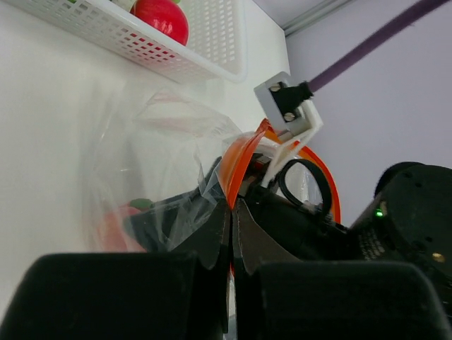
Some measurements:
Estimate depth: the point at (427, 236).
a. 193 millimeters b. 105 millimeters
b
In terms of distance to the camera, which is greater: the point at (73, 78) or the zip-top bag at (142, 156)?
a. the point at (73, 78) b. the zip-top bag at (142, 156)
b
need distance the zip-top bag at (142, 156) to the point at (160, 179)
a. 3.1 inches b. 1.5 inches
b
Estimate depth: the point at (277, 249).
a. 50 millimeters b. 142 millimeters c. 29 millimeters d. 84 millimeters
d
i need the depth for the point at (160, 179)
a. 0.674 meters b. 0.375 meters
b
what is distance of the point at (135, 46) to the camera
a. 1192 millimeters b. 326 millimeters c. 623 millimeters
b
